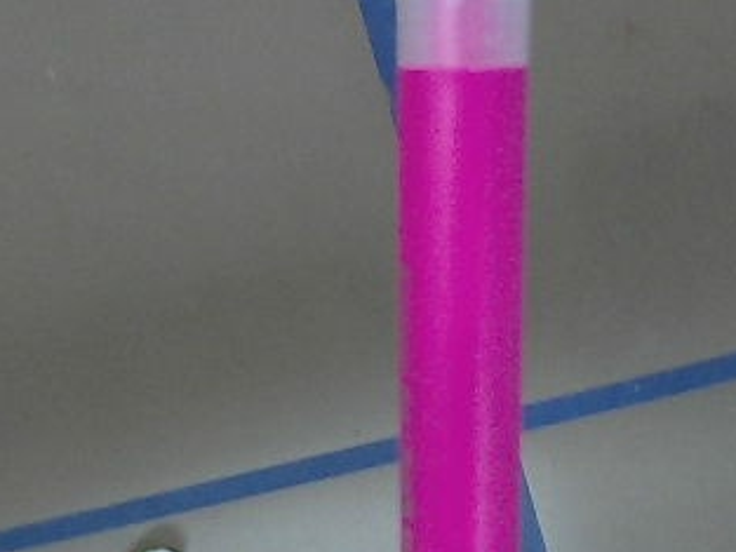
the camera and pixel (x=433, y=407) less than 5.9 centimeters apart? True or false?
false
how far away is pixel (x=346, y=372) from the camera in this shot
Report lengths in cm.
37.0 centimeters
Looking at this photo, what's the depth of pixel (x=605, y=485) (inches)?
15.3 inches
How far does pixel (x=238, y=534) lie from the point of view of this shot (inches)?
15.7 inches
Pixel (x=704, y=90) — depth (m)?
0.330 meters
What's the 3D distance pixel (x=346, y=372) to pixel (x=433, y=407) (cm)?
23.9 centimeters
